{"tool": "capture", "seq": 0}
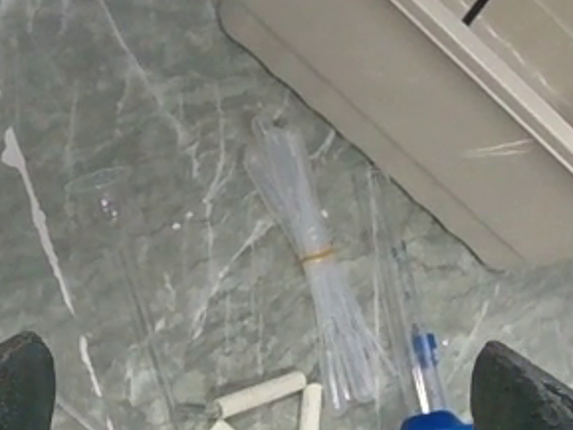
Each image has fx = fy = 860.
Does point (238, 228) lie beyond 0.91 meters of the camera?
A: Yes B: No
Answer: B
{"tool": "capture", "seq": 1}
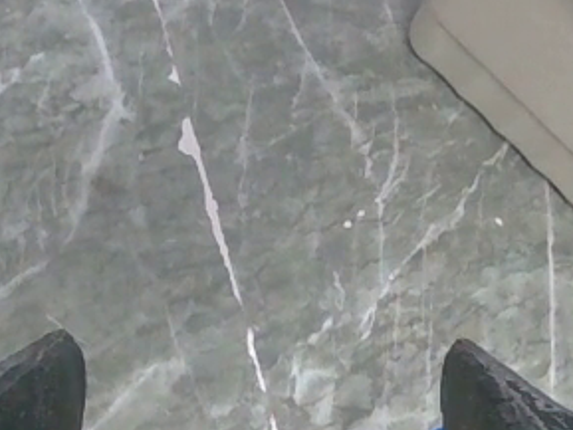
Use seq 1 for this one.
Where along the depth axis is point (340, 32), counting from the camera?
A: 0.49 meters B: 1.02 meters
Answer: A
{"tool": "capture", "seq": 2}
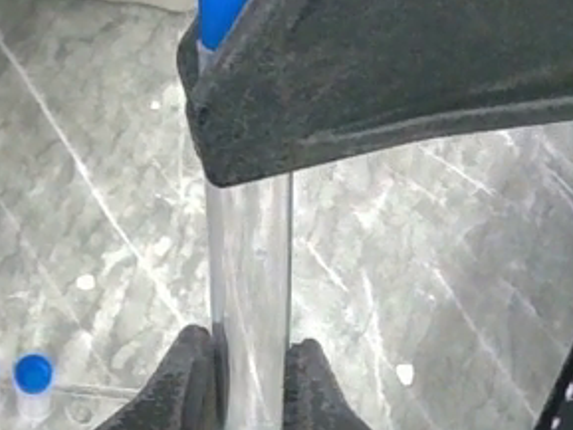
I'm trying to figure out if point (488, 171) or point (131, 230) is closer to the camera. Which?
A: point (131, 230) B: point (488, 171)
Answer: A
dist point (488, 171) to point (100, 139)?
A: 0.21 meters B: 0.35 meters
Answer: A
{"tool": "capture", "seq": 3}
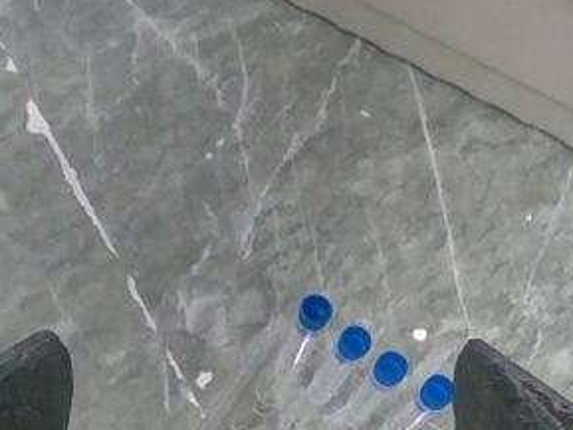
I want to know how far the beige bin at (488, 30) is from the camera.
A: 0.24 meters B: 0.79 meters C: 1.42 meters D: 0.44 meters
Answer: D
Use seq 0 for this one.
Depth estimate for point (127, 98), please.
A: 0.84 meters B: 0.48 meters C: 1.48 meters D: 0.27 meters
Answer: B
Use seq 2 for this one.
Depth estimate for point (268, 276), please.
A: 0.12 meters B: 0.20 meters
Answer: A
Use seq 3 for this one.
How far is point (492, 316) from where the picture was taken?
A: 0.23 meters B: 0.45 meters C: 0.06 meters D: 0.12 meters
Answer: B
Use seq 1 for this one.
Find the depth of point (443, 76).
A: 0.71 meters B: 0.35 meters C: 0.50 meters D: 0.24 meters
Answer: C
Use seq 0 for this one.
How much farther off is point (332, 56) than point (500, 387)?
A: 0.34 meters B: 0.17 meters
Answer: A
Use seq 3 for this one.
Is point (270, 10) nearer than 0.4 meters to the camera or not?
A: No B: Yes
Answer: A
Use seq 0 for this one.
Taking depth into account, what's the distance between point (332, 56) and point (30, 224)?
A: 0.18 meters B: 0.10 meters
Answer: A
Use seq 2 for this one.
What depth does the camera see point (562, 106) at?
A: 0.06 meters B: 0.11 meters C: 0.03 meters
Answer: B
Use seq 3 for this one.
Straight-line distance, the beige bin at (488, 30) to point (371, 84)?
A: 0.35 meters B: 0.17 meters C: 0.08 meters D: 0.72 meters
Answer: C
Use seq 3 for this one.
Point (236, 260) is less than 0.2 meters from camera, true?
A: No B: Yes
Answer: A
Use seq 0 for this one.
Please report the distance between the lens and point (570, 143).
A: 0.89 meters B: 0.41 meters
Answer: B
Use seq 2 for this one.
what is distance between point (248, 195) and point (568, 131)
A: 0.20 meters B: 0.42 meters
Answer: B
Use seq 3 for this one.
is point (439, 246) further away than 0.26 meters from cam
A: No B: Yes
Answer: B
